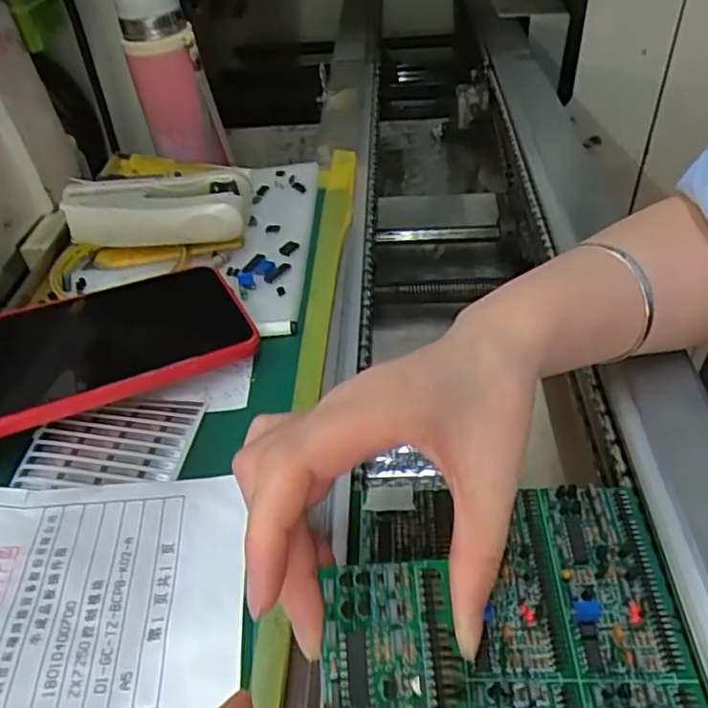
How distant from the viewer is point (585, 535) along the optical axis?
27.2 cm

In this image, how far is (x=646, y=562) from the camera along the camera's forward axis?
10.33 inches

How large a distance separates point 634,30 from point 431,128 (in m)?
0.24

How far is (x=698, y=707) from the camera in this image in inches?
8.75

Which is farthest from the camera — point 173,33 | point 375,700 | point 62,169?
point 62,169

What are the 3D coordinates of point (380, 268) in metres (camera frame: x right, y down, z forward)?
(0.025, -0.082, 0.606)

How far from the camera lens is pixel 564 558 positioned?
26.5 centimetres

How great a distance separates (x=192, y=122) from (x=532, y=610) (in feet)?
1.61

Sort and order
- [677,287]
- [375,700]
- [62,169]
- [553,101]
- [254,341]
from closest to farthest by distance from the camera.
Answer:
[375,700], [677,287], [254,341], [62,169], [553,101]

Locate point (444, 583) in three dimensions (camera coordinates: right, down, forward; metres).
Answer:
(0.028, 0.071, 0.195)

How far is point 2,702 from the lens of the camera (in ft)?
0.71

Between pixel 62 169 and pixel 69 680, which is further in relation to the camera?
pixel 62 169

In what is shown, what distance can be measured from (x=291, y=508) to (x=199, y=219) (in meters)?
0.26

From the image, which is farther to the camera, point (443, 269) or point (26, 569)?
point (443, 269)

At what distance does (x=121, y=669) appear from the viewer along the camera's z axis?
22.8 cm

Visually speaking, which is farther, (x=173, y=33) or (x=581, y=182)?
(x=581, y=182)

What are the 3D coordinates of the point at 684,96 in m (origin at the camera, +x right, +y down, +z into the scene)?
(0.398, -0.310, 0.761)

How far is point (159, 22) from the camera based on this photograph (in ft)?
1.71

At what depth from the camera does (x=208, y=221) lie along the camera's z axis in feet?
1.28

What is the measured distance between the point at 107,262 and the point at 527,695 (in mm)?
346

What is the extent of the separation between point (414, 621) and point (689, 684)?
0.380ft

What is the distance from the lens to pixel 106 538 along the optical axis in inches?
10.60
